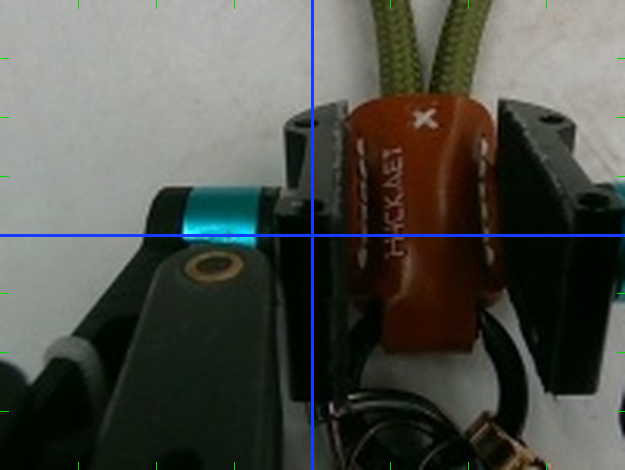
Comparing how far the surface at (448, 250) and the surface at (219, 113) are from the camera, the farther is the surface at (219, 113).
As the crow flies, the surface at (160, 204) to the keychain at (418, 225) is 3.3 centimeters.
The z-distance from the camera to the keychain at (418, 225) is 8.9 centimeters.
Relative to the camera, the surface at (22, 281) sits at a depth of 10.5 centimeters.
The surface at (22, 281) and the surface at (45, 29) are 4.7 centimeters apart.
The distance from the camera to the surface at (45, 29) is 12.2 centimeters.
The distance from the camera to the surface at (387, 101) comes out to 9.5 centimeters.
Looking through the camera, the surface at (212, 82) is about 11.8 centimeters away.
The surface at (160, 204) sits 8.4 centimeters from the camera.
